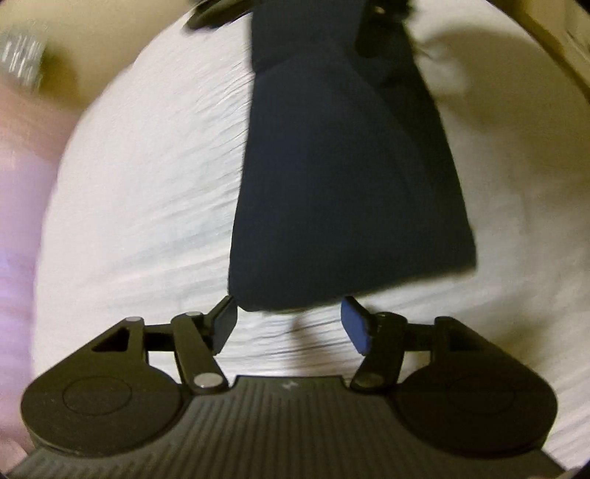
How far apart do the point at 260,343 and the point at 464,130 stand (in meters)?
0.247

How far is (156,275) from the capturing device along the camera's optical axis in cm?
32.7

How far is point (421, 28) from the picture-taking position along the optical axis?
0.219 metres

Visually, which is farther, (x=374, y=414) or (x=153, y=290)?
(x=153, y=290)

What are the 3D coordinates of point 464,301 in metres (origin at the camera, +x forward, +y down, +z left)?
(0.148, 0.039, -0.112)

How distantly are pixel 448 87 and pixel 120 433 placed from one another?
297 mm

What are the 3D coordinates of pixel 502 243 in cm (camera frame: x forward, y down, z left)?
(14.4, 0.1, -14.2)

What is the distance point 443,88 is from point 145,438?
0.948 ft

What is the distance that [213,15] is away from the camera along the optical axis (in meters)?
0.492

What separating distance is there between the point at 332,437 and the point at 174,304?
285 millimetres

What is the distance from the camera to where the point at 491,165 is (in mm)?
158

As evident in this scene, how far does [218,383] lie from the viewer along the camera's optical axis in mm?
64

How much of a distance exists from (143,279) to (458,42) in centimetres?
48.7

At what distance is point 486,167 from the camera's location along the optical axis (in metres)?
0.160

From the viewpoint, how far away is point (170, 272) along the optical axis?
0.312m

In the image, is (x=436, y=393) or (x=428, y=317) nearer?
(x=436, y=393)

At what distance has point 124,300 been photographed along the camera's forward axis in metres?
0.352

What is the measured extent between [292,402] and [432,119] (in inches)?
8.73

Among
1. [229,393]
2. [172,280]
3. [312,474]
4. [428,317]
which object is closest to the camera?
[312,474]

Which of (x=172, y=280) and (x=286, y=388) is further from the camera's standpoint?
(x=172, y=280)

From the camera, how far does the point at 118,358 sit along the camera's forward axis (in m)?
0.064

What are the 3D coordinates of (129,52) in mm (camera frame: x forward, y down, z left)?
(1311, -1303, 1115)

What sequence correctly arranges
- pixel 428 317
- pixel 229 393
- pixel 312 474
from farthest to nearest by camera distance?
pixel 428 317
pixel 229 393
pixel 312 474
